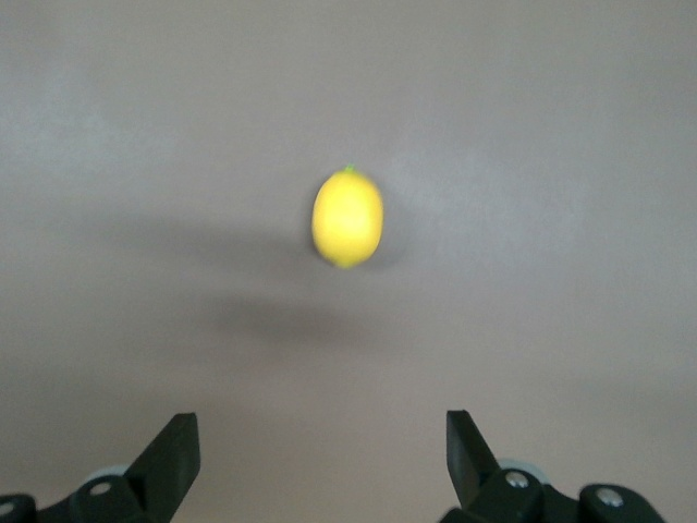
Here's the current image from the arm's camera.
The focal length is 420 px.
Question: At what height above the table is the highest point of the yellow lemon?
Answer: The top of the yellow lemon is 54 millimetres above the table.

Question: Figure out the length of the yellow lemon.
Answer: The actual length of the yellow lemon is close to 87 millimetres.

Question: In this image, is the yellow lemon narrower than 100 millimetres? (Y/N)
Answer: Y.

